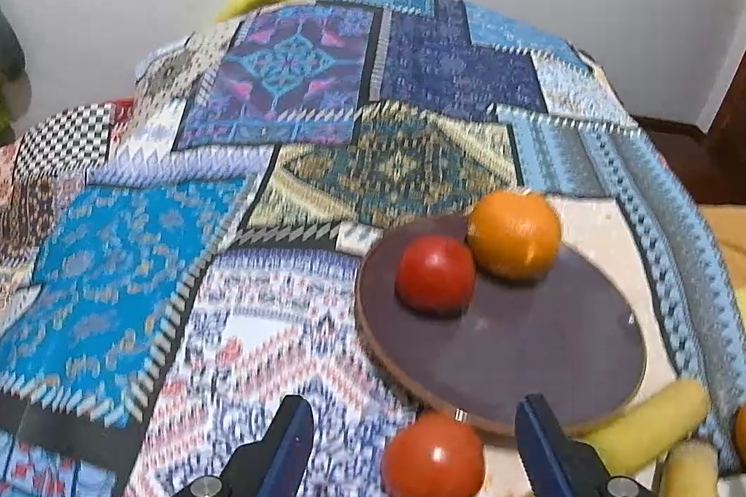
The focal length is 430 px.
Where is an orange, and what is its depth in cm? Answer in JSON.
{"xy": [514, 232], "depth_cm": 27.8}
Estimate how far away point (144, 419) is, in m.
0.193
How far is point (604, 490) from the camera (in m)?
0.072
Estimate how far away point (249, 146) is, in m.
0.387
